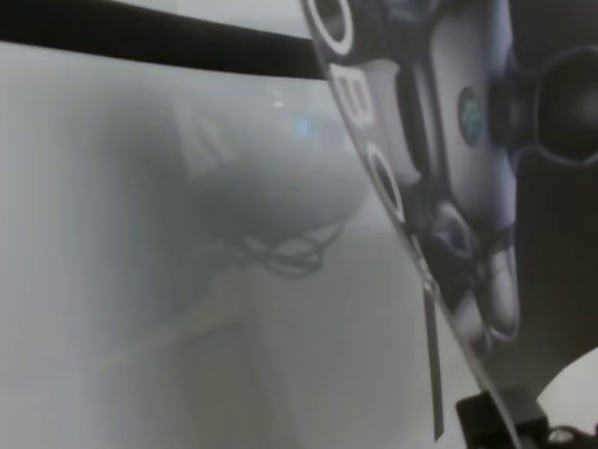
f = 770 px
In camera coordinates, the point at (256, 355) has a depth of 27 centimeters.
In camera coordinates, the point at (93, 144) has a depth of 20 centimeters.
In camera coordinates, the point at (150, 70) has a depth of 22 centimeters.
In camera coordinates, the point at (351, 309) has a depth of 33 centimeters.
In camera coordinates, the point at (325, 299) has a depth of 31 centimeters.
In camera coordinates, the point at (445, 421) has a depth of 43 centimeters.
